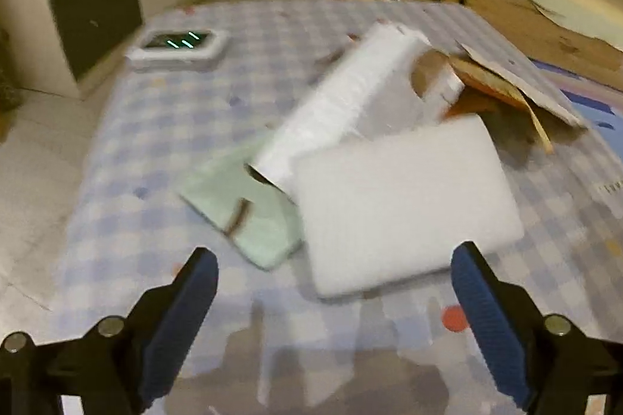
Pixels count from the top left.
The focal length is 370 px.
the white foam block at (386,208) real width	2.7 in.
